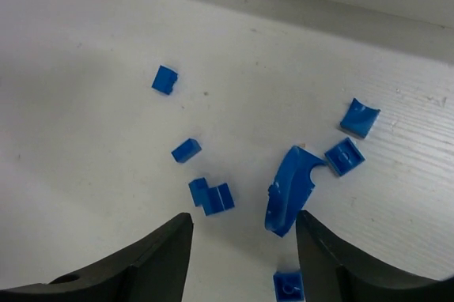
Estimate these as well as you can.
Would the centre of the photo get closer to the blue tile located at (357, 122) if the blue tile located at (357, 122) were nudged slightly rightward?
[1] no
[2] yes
1
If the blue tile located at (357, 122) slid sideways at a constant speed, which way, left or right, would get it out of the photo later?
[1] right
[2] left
2
